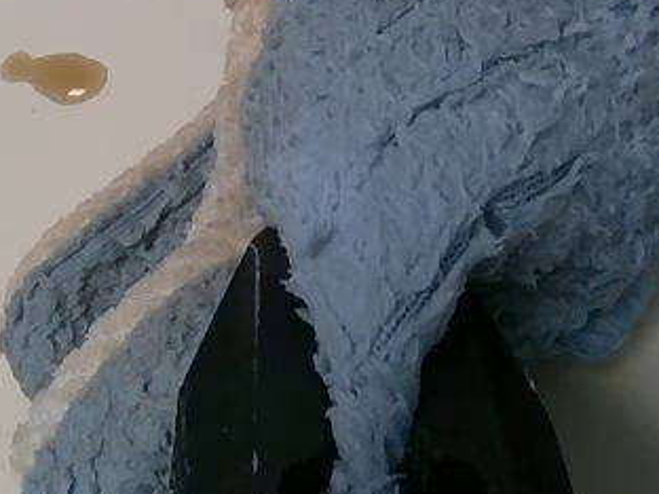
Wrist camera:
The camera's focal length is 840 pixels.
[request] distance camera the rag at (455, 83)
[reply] 91 mm
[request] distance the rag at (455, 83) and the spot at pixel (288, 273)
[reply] 30 mm
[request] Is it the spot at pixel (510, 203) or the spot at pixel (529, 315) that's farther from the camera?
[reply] The spot at pixel (529, 315)
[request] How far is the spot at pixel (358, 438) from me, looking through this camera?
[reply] 84 mm
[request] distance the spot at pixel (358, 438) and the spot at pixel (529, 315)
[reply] 41 mm
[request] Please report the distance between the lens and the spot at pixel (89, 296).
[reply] 116 mm
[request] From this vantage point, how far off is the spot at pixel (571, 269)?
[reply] 111 mm
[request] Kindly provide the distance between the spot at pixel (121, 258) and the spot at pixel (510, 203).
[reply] 55 mm
